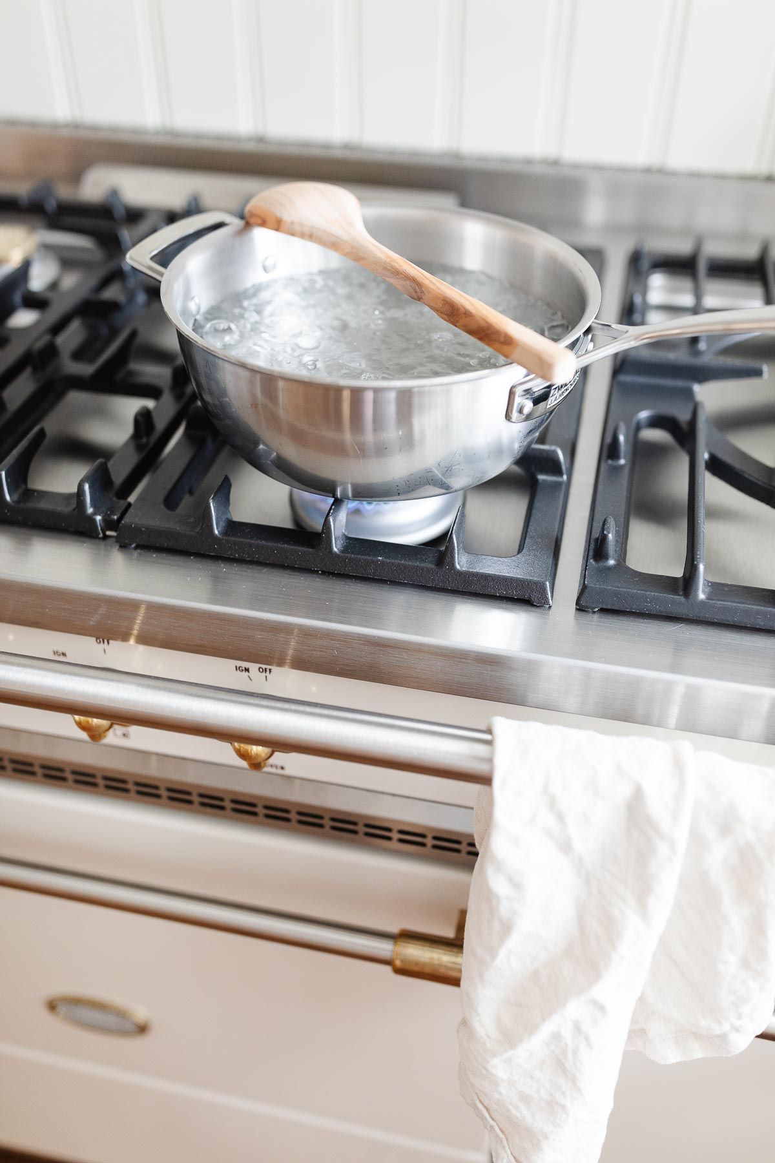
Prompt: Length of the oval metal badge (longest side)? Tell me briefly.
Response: 0.081 m end to end.

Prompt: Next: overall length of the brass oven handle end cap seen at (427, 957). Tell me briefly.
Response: Roughly 0.046 m.

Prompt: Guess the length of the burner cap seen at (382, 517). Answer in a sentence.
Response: My estimate is 0.102 m.

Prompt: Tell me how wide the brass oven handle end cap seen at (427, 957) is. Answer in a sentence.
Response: I'd say 0.028 m.

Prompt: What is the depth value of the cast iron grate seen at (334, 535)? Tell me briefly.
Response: 0.871 m from the camera.

